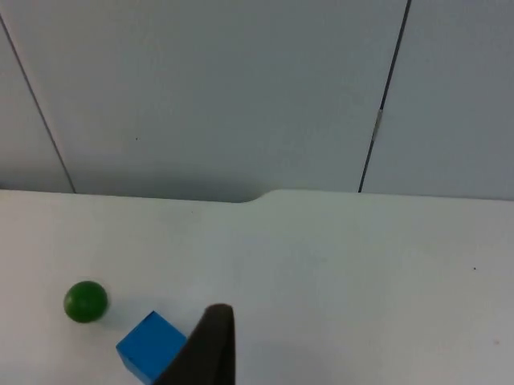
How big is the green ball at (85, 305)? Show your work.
Actual size ≈ 4.4 cm
Edges: (85, 281), (85, 322)
Size in pixels = 322 - 281 = 41 px
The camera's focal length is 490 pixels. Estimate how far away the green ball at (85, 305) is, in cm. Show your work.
Distance = focal length · actual size / size in pixels = 490 · 4.4 / 41 = 52.6 cm
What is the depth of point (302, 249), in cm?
61.4
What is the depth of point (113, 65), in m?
0.530
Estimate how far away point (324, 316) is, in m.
0.551
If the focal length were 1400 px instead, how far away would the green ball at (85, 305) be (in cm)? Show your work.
Distance = focal length · actual size / size in pixels = 1400 · 4.4 / 41 = 150.2 cm
